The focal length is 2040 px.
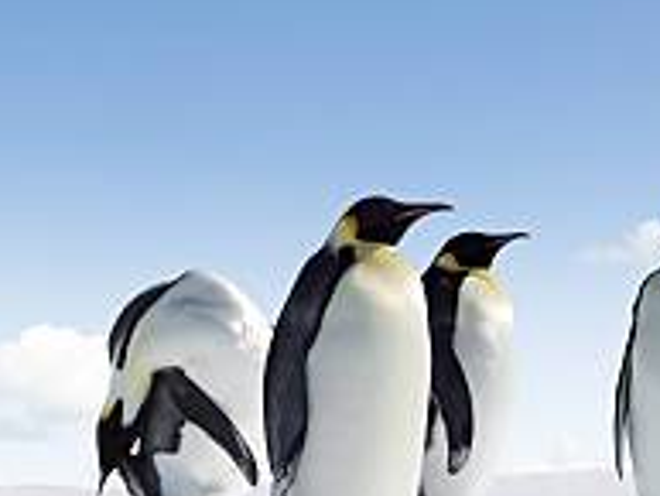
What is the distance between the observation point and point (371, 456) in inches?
308

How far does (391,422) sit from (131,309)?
130 inches

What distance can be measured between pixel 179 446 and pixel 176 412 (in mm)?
179

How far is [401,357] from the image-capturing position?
7834 millimetres

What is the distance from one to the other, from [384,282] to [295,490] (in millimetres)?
862

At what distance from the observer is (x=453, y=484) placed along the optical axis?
31.6ft

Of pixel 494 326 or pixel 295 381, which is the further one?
pixel 494 326

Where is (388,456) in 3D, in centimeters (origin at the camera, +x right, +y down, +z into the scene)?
(22, 80, 787)

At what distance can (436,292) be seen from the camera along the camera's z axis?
9456 mm

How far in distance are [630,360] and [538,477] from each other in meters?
7.28

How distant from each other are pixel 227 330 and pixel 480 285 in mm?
1578

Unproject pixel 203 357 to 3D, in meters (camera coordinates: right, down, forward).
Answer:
(-0.63, 0.55, 10.42)

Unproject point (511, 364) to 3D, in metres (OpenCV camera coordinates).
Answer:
(0.86, 0.56, 9.75)

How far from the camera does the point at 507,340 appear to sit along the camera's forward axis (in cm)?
968

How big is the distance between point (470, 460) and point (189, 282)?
194cm

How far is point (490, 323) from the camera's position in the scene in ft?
31.3

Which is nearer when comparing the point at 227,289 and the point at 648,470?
the point at 648,470

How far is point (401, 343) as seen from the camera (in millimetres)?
7828

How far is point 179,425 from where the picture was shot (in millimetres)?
10488

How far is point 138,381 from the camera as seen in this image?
10.4 m
